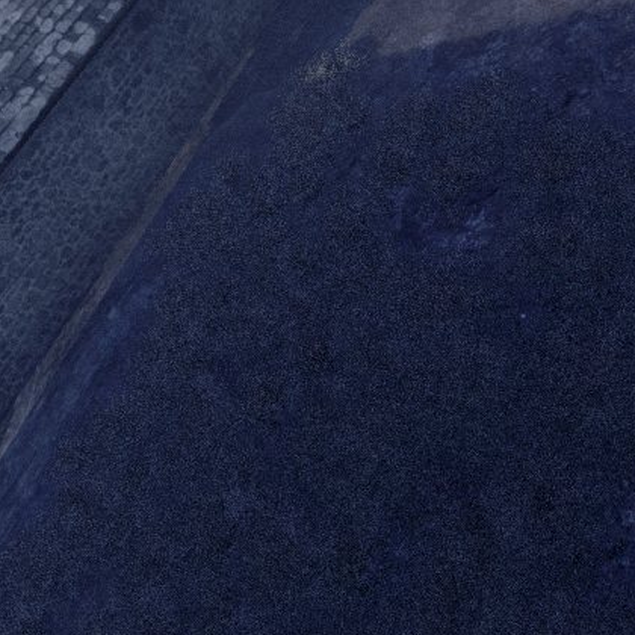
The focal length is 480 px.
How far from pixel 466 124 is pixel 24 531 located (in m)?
8.61

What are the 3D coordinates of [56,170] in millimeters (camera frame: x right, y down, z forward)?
(-5682, -3303, 10899)

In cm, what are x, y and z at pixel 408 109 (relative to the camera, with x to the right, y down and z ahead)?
(137, -309, 678)

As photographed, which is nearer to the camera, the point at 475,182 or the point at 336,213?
the point at 475,182

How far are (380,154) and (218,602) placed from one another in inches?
227

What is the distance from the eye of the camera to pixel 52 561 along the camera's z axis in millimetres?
7346

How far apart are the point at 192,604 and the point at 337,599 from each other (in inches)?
73.6

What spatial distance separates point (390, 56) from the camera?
842cm

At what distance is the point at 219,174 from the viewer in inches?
379

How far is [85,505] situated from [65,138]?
7.71 metres

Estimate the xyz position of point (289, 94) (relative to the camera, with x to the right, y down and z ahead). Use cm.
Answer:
(-54, -453, 941)

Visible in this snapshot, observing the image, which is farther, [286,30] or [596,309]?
[286,30]

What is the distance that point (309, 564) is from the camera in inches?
188

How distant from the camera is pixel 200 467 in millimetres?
6543

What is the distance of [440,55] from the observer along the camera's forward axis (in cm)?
751

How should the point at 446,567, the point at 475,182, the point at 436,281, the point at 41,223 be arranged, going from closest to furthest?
the point at 446,567 → the point at 436,281 → the point at 475,182 → the point at 41,223

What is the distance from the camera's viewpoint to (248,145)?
1026 cm

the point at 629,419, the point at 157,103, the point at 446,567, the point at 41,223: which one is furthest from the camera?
the point at 157,103

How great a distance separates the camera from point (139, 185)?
12.1 metres

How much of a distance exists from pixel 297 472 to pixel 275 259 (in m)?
3.39

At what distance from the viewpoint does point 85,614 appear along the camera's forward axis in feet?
21.4

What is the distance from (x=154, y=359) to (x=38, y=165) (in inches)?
234
